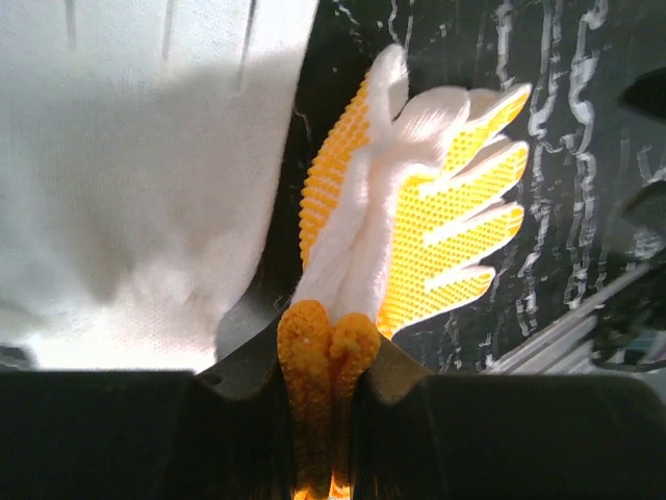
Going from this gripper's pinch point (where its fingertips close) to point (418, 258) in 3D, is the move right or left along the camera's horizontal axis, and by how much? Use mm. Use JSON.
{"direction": "right", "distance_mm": 50}

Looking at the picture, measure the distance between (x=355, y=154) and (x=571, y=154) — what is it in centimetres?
22.7

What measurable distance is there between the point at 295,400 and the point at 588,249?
0.339 m

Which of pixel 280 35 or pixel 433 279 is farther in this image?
pixel 433 279

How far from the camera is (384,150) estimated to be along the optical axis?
0.442ft

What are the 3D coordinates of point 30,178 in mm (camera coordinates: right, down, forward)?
(-96, -24, 132)

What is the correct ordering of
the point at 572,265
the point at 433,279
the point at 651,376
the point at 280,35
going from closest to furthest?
the point at 280,35, the point at 433,279, the point at 572,265, the point at 651,376

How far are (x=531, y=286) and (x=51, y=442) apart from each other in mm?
335

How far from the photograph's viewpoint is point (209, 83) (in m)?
0.150

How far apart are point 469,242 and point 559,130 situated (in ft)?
0.362

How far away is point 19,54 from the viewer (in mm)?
121

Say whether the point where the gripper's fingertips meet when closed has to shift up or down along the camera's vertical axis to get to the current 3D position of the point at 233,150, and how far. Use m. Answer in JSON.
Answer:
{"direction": "up", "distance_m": 0.059}

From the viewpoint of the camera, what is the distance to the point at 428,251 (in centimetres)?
21.7

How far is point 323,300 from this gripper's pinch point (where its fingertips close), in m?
0.057

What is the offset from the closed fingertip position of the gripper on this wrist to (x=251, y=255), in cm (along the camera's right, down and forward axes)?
(-3.1, -1.8, 2.6)

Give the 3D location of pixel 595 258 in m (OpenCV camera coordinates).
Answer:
(0.234, 0.004, 0.349)

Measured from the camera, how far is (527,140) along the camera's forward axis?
0.255 m

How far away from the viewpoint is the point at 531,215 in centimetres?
28.2

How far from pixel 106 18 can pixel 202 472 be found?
0.144 meters

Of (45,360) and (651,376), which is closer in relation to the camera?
(45,360)

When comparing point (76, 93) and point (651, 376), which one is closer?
point (76, 93)

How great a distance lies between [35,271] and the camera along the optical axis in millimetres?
140

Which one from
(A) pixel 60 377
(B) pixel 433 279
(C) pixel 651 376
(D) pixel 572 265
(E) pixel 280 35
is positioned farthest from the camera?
(C) pixel 651 376

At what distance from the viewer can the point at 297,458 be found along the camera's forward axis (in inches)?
3.82

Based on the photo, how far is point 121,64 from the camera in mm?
135

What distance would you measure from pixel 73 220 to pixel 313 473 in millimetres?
115

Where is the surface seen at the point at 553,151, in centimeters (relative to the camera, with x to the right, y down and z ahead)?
(15.3, -6.8, 27.1)
